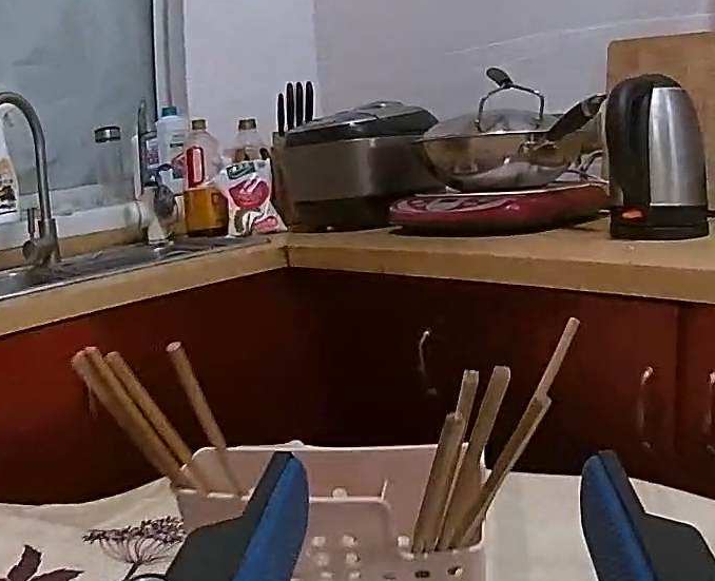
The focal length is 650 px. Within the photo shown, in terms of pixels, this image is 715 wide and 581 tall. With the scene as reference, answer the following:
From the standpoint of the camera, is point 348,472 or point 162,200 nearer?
point 348,472

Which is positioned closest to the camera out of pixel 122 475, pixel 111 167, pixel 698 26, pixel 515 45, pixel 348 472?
pixel 348 472

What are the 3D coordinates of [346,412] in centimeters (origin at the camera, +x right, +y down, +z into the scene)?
(-2.2, 21.7, 115.0)

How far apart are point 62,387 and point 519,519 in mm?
689

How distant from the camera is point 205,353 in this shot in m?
1.074

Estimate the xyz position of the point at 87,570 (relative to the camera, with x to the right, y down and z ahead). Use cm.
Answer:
(-25.1, 24.7, 51.3)

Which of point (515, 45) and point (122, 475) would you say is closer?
point (122, 475)

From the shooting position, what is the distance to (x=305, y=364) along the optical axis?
1209 mm

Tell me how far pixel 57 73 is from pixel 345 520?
160.5cm

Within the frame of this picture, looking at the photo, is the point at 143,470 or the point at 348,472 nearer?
the point at 348,472

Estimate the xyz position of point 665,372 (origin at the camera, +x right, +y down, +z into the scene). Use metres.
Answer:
(0.345, 0.092, 0.669)

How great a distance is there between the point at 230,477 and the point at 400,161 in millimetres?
926

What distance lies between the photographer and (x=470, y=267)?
0.853 metres

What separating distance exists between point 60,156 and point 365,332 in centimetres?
102.6

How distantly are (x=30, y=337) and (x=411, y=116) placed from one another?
2.741 feet

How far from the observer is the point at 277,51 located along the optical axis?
1775 millimetres

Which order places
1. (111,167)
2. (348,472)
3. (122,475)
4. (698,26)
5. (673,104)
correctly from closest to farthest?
(348,472) → (673,104) → (122,475) → (698,26) → (111,167)

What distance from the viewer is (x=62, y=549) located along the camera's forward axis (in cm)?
54.6

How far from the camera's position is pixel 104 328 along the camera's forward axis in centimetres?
94.6

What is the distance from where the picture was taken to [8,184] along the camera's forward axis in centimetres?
135.8

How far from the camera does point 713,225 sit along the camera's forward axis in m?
0.921

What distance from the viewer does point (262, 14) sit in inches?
68.03

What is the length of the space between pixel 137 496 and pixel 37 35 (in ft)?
4.411
